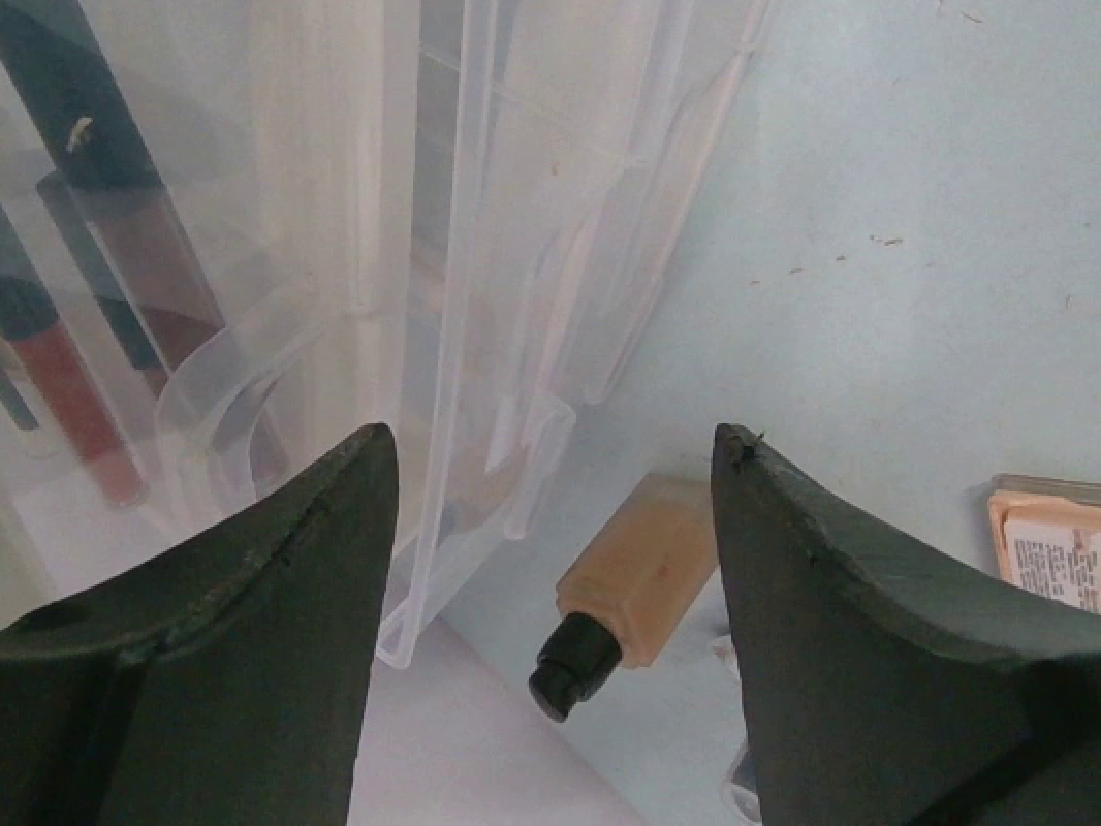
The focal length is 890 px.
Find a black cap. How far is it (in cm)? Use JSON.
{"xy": [579, 655], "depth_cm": 29.6}
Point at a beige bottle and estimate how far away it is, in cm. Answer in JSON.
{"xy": [639, 573], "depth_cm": 31.1}
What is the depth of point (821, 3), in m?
0.21
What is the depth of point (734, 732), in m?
0.43
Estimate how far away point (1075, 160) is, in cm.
20.0
